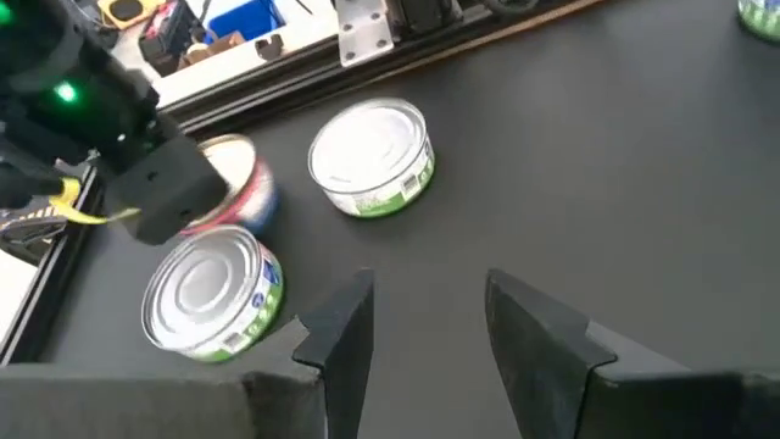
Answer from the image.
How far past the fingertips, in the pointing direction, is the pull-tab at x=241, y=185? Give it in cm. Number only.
17.2
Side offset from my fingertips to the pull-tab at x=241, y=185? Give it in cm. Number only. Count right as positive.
-11.7
